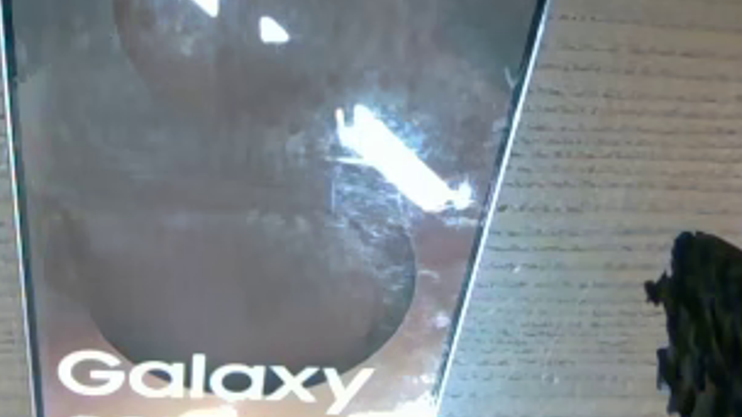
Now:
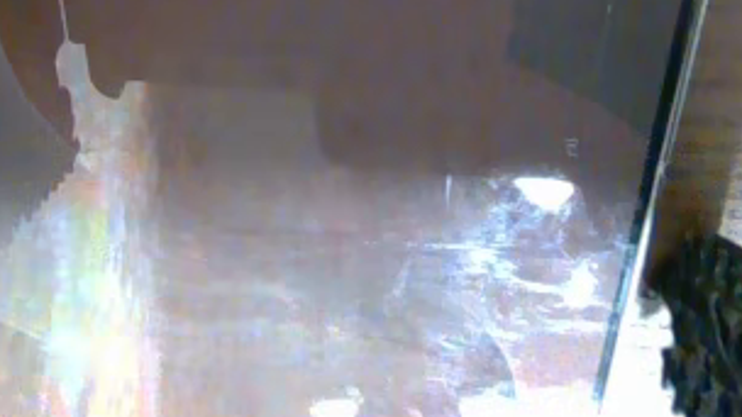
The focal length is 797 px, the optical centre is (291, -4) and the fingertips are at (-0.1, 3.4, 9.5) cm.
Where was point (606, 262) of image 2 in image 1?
[480, 177]
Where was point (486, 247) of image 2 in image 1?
[407, 164]
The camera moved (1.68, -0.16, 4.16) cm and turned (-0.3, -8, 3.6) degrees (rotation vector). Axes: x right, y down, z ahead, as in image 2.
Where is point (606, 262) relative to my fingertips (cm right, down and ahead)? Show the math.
Match in image 1: (480, 177)
Lens distortion: small
With the camera's turn undone = (480, 177) rotated by (0.3, 8, -3.6) degrees = (614, 164)
Parallax in y = 164 − 262 = -98 px
Pixels from centre = 164 − (-4) = 168 px
Depth = (focal length × move down − pixels from centre × move ahead) ÷ parallax = (797 × (-0.16) − 168 × 4.16) ÷ (-98) = (-127.52 − 698.88) ÷ (-98) = -826.4 ÷ (-98) = 8.4 cm
Right of the camera = (x − centre x) × depth ÷ focal length = (606 − 291) × 8.4 ÷ 797 = 3.3 cm
Down from the camera = (y − centre y) × depth ÷ focal length = (262 − (-4)) × 8.4 ÷ 797 = 2.8 cm
Offset = (right, down, depth) − fingertips = (3.3, 2.8, 8.4) − (-0.1, 3.4, 9.5) = (3.4, -0.6, -1.1) cm
If I closed now, would that point be between the fingertips? maybe
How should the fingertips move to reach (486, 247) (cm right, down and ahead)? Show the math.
Match in image 1: (407, 164)
Lens distortion: small
With the camera's turn undone = (407, 164) rotated by (0.3, 8, -3.6) degrees = (534, 154)
Parallax in y = 154 − 247 = -93 px
Pixels from centre = 154 − (-4) = 158 px
Depth = (focal length × move down − pixels from centre × move ahead) ÷ parallax = (797 × (-0.16) − 158 × 4.16) ÷ (-93) = (-127.52 − 657.28) ÷ (-93) = -784.8 ÷ (-93) = 8.4 cm
Right of the camera = (x − centre x) × depth ÷ focal length = (486 − 291) × 8.4 ÷ 797 = 2.1 cm
Down from the camera = (y − centre y) × depth ÷ focal length = (247 − (-4)) × 8.4 ÷ 797 = 2.6 cm
Offset = (right, down, depth) − fingertips = (2.1, 2.6, 8.4) − (-0.1, 3.4, 9.5) = (2.2, -0.8, -1.1) cm
If I closed now, would that point be between the fingertips? maybe
